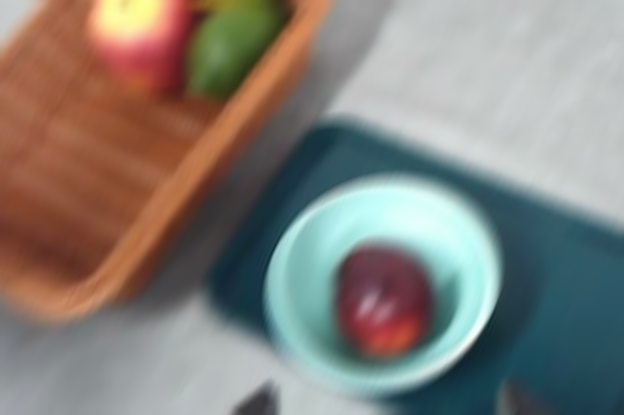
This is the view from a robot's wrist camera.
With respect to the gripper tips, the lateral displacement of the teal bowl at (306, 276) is 45 mm to the left.
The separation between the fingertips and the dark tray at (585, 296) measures 311 mm.
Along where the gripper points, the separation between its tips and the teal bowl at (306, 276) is 267 mm.
